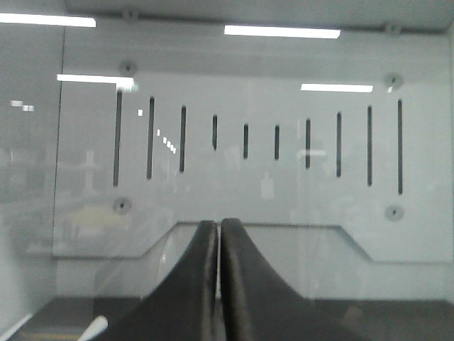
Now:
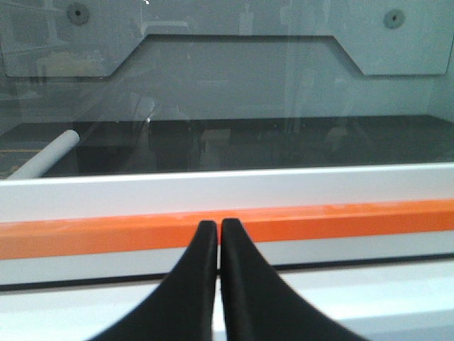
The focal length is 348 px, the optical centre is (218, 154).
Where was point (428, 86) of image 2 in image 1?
[438, 273]
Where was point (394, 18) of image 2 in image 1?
[394, 213]
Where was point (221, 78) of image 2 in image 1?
hidden
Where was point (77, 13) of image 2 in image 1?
[121, 205]
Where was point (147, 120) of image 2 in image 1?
hidden
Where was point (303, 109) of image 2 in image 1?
[319, 291]
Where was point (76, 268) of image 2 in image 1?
out of view
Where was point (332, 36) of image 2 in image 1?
[339, 226]
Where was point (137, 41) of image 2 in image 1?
[168, 227]
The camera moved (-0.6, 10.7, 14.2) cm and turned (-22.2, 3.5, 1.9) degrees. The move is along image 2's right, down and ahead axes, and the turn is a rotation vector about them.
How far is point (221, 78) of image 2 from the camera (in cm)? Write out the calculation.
In image 1: hidden, so can't triangulate
Depth ≈ 99.0 cm
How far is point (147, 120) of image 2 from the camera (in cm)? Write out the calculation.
In image 1: hidden, so can't triangulate
Depth ≈ 100.5 cm
